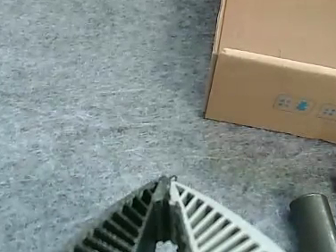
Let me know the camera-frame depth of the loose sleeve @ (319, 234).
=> 172 mm.
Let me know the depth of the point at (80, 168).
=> 204 mm.
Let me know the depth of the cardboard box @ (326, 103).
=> 189 mm.
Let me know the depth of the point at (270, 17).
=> 268 mm.
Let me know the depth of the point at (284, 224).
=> 189 mm.
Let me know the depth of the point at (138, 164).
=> 205 mm.
